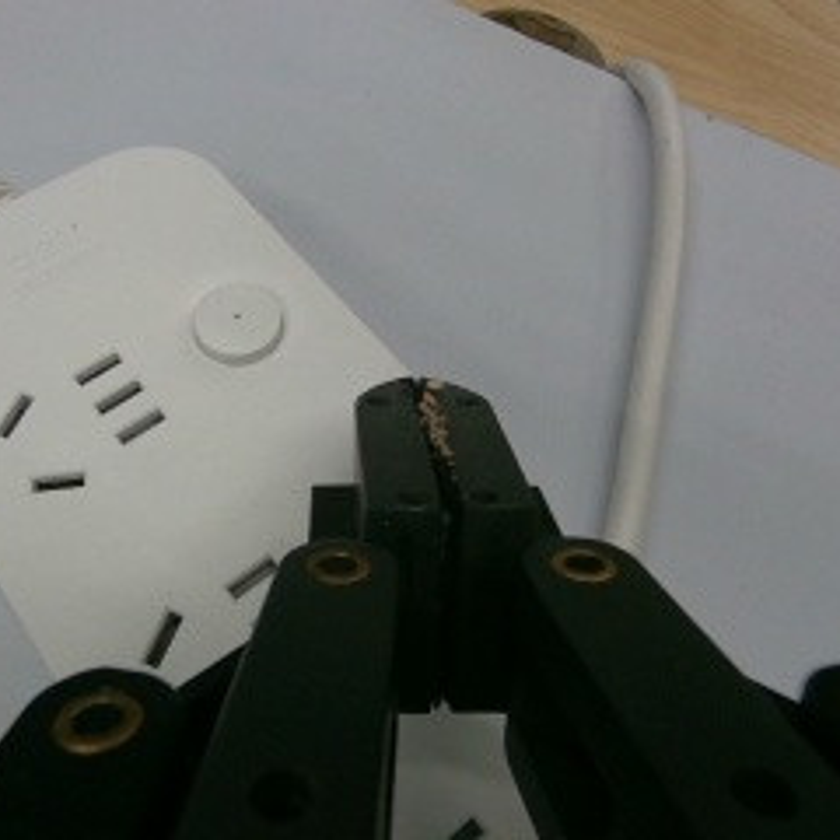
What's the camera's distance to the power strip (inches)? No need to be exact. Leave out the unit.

4

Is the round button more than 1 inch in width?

Nope

